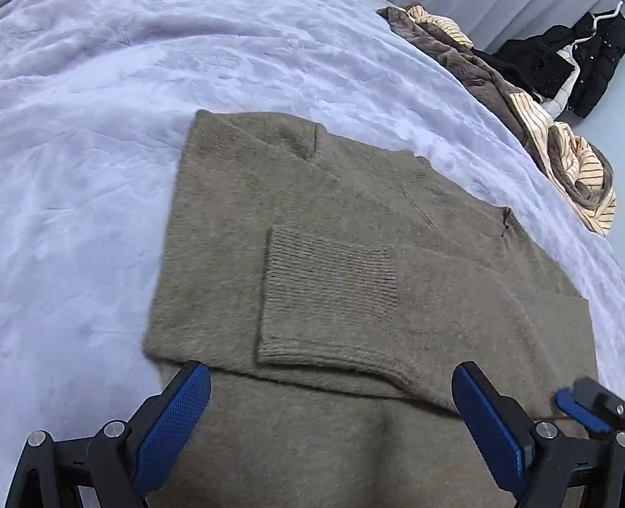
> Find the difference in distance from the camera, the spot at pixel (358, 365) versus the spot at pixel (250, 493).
Roughly 0.048 metres farther from the camera.
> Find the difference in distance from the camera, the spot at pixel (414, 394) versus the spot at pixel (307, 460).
Roughly 0.035 metres farther from the camera.
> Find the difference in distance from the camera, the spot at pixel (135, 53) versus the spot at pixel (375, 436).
Roughly 0.100 metres farther from the camera.
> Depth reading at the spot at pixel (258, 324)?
It's 0.139 metres away.
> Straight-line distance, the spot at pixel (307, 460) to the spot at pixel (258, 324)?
roughly 0.066 metres
